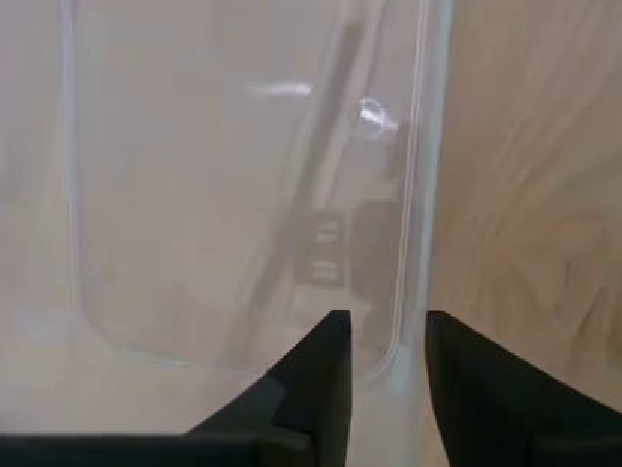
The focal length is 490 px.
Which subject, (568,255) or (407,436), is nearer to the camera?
(568,255)

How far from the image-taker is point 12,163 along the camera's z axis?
0.604 feet

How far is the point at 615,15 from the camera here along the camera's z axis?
126mm

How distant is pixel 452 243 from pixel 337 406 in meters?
0.086

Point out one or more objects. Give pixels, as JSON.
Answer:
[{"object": "clear translucent plastic basket", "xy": [236, 184]}]

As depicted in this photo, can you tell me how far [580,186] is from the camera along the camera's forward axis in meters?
0.134

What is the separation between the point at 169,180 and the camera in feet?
0.553

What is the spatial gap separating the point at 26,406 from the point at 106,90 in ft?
0.424

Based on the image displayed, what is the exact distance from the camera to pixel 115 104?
0.170 meters

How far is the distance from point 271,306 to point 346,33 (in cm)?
9.0

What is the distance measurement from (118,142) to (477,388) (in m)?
0.146

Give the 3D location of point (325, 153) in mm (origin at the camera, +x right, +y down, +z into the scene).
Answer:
(5, -25, 153)

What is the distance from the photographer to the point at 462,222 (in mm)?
145

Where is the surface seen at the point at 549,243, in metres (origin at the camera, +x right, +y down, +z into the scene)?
(0.071, 0.003, 0.139)

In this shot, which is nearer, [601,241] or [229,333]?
[601,241]

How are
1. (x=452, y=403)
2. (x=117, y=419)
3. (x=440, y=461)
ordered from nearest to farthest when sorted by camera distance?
(x=452, y=403) < (x=440, y=461) < (x=117, y=419)

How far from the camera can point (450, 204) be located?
14.5 centimetres

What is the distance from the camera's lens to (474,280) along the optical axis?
14.6cm
